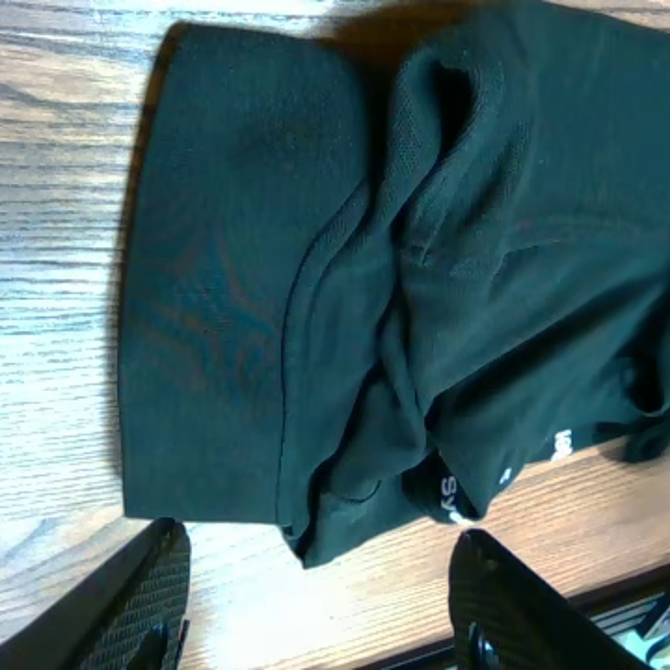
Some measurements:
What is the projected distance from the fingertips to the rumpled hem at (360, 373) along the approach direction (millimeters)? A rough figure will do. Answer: 118
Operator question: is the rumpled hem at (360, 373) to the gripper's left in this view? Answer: No
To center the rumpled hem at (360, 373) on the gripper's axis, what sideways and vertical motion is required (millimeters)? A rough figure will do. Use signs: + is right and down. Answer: (13, 35)
